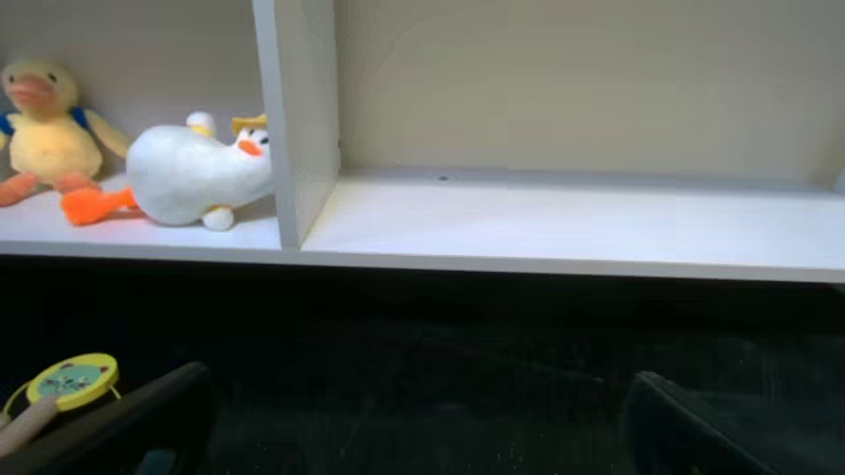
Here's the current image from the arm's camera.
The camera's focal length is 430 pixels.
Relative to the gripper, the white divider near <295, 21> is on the left.
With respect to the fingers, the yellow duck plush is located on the left.
